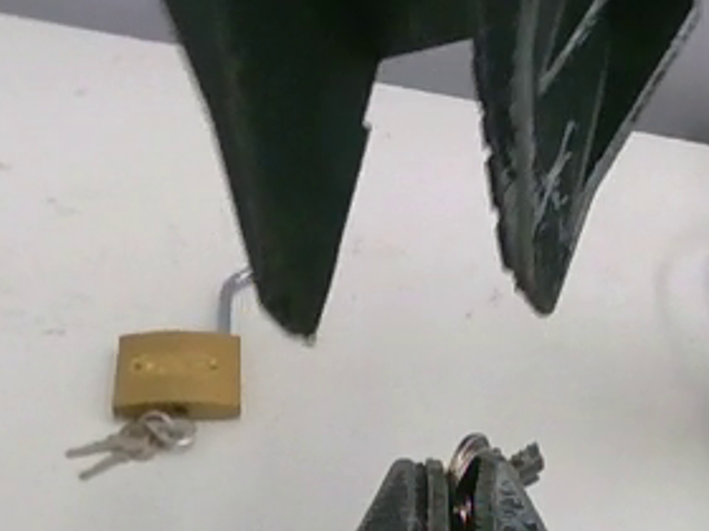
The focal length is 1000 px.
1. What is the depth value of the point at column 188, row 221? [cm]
65.5
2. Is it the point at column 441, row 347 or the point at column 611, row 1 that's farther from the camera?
point at column 441, row 347
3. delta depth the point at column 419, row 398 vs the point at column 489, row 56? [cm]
40.3
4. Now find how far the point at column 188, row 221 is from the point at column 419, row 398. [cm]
19.7
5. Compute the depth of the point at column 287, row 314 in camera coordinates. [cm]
19.2
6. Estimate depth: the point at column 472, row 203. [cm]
68.4
